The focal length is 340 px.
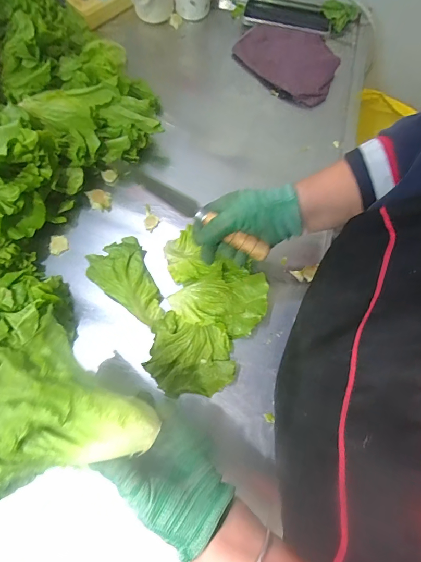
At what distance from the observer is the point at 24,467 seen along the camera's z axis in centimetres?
27.2

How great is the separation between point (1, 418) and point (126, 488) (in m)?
0.116

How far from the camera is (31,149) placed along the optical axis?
0.399 meters

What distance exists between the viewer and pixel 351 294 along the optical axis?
253 mm

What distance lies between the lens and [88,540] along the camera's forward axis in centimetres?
40.8

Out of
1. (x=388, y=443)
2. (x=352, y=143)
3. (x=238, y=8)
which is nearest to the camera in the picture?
(x=388, y=443)

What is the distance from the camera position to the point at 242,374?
440 millimetres

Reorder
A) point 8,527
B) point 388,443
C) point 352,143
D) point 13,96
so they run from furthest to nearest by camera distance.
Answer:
point 352,143 → point 13,96 → point 8,527 → point 388,443

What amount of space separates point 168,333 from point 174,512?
20.2 centimetres

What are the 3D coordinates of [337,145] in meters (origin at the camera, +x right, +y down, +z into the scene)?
(0.212, -0.225, 0.561)

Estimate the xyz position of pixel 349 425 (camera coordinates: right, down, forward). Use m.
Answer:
(0.085, 0.088, 0.207)

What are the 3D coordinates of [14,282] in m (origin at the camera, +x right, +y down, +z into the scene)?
(-0.232, 0.002, 0.400)

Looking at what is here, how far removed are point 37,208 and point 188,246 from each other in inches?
8.11

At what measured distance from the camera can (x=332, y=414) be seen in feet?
0.737

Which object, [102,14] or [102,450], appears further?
[102,14]

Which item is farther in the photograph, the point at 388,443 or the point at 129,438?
the point at 129,438

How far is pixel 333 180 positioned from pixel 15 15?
1.612ft

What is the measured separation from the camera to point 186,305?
16.98 inches

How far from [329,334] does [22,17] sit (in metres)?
0.575

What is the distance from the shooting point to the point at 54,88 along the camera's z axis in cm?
50.5

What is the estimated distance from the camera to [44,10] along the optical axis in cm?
47.8

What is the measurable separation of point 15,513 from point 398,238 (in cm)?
51.1

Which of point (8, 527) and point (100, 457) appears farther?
point (8, 527)
